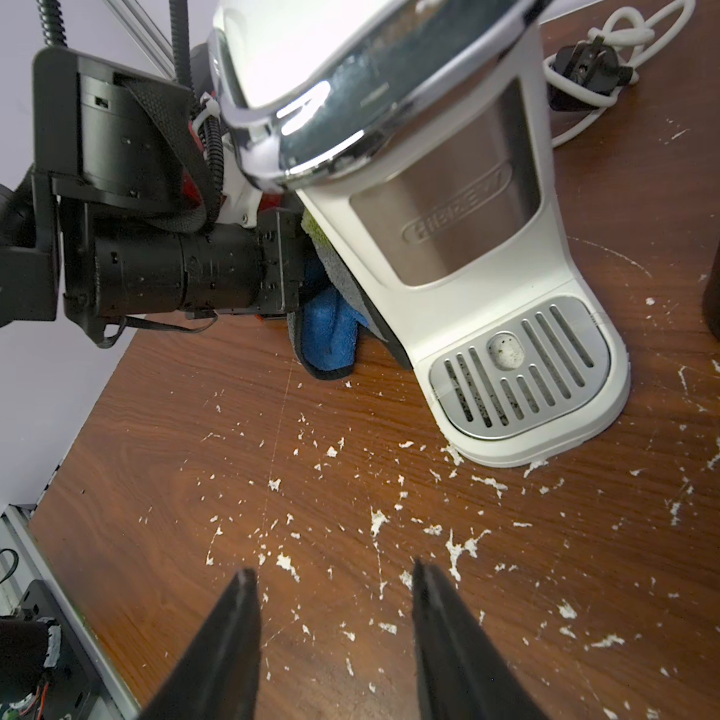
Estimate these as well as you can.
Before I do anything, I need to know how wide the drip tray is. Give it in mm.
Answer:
62
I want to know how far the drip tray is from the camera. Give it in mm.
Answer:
242
